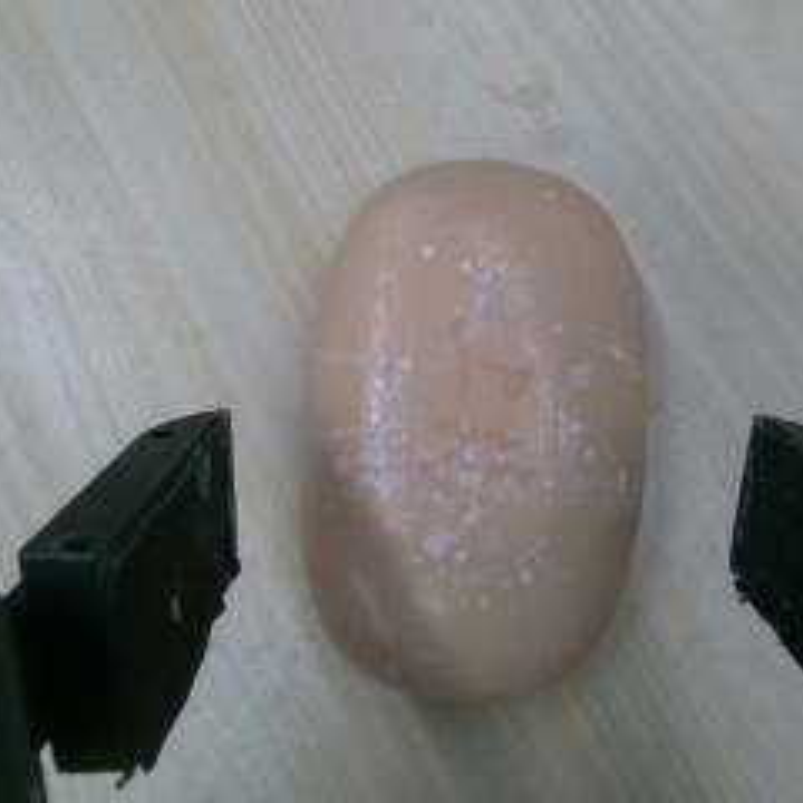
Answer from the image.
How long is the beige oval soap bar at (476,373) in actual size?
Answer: approx. 88mm
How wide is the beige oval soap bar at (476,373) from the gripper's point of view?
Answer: approx. 54mm
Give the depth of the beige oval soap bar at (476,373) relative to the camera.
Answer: approx. 113mm
